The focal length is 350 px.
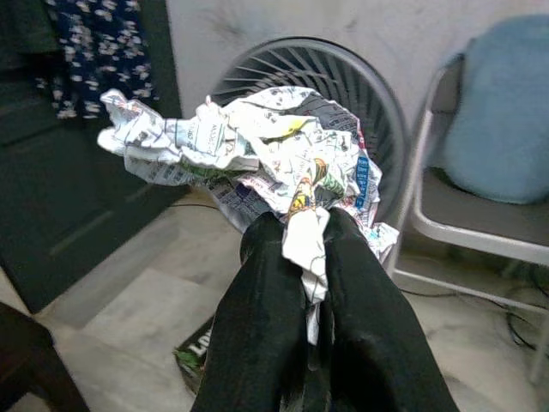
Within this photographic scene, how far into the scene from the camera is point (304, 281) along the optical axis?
6.5 centimetres

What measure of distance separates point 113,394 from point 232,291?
966mm

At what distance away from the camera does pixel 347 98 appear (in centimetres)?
38.1

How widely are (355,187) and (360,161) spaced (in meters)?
0.01

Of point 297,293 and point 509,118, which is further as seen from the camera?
point 509,118

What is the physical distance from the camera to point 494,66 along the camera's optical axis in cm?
84.6

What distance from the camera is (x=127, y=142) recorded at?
7.3 cm

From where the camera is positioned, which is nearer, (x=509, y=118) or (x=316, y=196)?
(x=316, y=196)

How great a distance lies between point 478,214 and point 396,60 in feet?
1.61

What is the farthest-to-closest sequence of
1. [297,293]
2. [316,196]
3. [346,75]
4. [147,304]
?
[147,304] > [346,75] > [316,196] > [297,293]

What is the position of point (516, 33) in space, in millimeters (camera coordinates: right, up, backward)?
(580, 410, -830)

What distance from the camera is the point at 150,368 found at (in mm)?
884

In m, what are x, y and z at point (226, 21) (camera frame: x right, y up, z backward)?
(-0.155, 0.601, -1.142)

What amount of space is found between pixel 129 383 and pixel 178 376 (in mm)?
118

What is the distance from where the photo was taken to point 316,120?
0.11 m

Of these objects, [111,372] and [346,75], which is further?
[111,372]

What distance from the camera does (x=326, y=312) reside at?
0.210 feet

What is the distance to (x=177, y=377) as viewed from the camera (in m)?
0.87

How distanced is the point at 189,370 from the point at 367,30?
99.8 centimetres

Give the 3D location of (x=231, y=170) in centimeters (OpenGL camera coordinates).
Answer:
(-1.1, 0.9, -8.9)

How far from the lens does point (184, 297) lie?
1057mm

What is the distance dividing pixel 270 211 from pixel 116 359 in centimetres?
99.1

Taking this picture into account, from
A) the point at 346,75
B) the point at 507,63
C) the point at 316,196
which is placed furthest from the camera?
the point at 507,63
